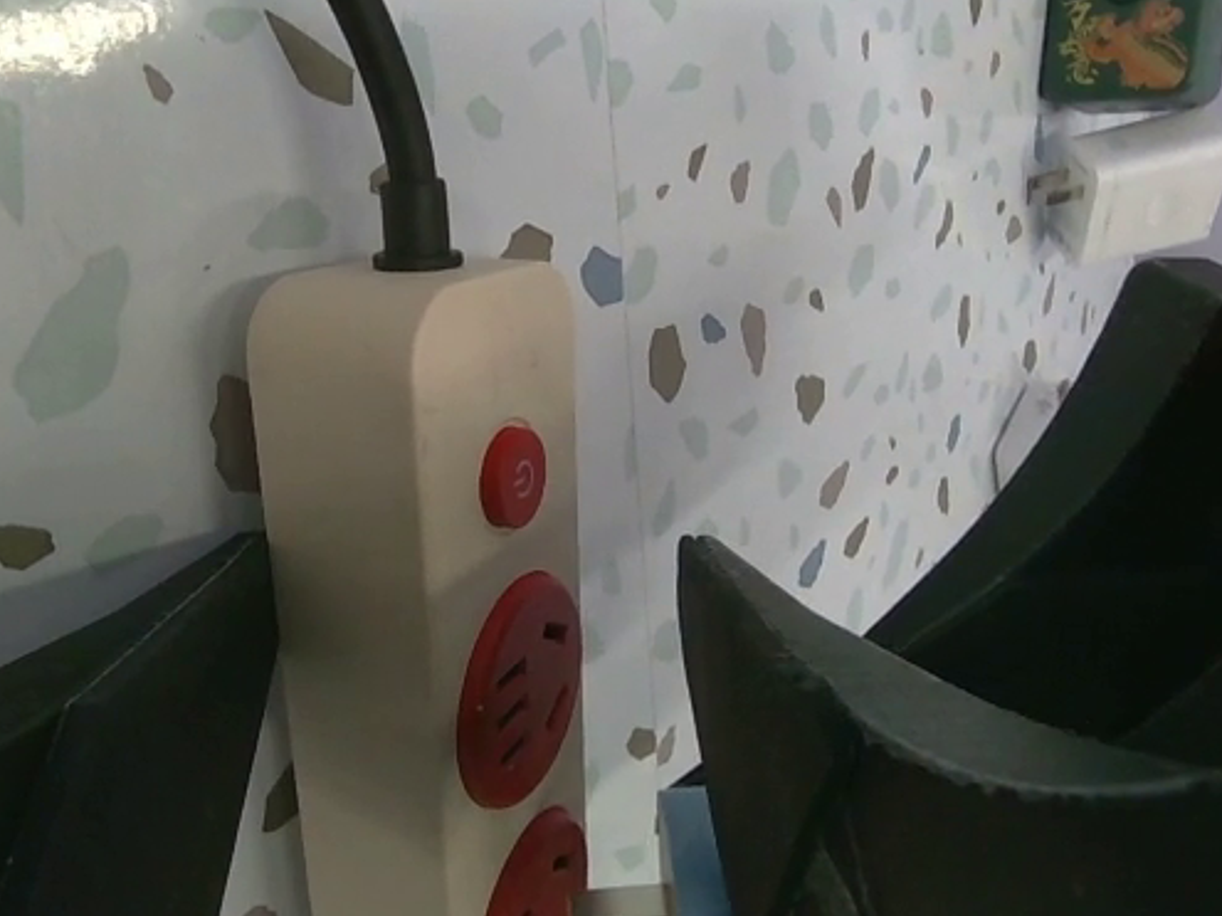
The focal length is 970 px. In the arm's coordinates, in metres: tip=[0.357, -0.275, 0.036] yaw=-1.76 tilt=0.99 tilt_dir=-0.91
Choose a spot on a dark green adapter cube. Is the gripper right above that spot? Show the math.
Dark green adapter cube: at (1141, 18)
Where the gripper would land: (476, 554)
Gap right in the picture ≈ 0.351 m
Gap up in the picture ≈ 0.138 m
Picture right, in the arm's axes = (cos(yaw), sin(yaw)) = (cos(-1.76), sin(-1.76)) = (-0.188, -0.982)
Picture up, in the arm's axes = (-sin(yaw), cos(yaw)) = (0.982, -0.188)
Move = gap right × picture right + gap up × picture up = 0.351 × (-0.188, -0.982) + 0.138 × (0.982, -0.188) = (0.070, -0.371) m
Target = tip + move = (0.357, -0.275) + (0.070, -0.371) = (0.427, -0.646) m
Distance to move = √(0.070² + (-0.371)²) = 0.378 m
Lined up (within 0.02 m)? 0.378 ≥ 0.02, so no
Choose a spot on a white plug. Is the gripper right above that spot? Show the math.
White plug: at (1136, 188)
Where the gripper would land: (476, 554)
Gap right in the picture ≈ 0.362 m
Gap up in the picture ≈ 0.072 m
Picture right, in the arm's axes = (cos(yaw), sin(yaw)) = (cos(-1.76), sin(-1.76)) = (-0.188, -0.982)
Picture up, in the arm's axes = (-sin(yaw), cos(yaw)) = (0.982, -0.188)
Move = gap right × picture right + gap up × picture up = 0.362 × (-0.188, -0.982) + 0.072 × (0.982, -0.188) = (0.003, -0.369) m
Target = tip + move = (0.357, -0.275) + (0.003, -0.369) = (0.360, -0.644) m
Distance to move = √(0.003² + (-0.369)²) = 0.369 m
Lined up (within 0.02 m)? 0.369 ≥ 0.02, so no
